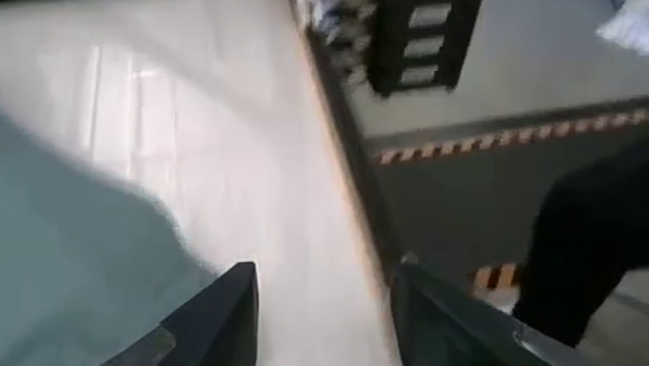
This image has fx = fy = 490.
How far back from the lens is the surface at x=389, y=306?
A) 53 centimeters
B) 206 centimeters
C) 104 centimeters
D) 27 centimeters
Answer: D)
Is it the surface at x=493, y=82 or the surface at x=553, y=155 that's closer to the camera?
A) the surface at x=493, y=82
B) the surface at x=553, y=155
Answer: B)
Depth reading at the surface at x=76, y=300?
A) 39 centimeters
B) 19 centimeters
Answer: B)
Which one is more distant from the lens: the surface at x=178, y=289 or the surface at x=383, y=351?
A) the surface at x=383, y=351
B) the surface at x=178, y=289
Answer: A)
